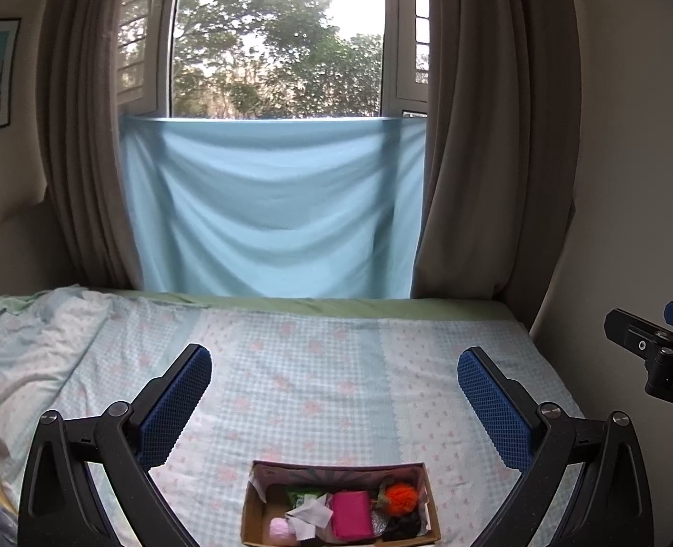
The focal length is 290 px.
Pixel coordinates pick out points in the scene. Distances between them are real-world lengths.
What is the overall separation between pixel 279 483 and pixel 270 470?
0.201 feet

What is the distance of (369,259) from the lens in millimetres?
1228

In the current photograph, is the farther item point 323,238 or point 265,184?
point 323,238

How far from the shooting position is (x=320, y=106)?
95.7 centimetres

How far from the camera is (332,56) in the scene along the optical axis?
2.851 ft

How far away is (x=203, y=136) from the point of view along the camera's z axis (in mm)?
963

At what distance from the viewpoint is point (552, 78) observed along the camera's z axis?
24.78 inches

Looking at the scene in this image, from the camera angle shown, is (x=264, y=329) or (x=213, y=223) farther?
(x=213, y=223)

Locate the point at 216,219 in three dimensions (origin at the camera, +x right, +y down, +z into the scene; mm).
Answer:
(-489, -217, 1120)

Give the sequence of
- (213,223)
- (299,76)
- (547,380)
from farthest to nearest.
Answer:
(213,223) > (299,76) > (547,380)

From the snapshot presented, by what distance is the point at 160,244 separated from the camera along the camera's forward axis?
3.847ft

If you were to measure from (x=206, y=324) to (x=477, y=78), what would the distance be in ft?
3.829

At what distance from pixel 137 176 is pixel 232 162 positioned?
465 mm

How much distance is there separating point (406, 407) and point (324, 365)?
0.252 metres

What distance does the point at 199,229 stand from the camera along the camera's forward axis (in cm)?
113.9

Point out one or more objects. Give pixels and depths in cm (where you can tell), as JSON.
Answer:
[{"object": "orange pom-pom", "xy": [401, 496], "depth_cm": 40.9}, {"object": "bed", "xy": [316, 381], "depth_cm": 73.3}, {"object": "pale pink ball", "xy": [279, 530]}, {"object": "cardboard box", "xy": [274, 497], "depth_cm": 44.5}]

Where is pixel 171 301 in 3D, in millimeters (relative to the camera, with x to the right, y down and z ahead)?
(-616, 108, 975)

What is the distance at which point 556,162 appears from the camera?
0.760m
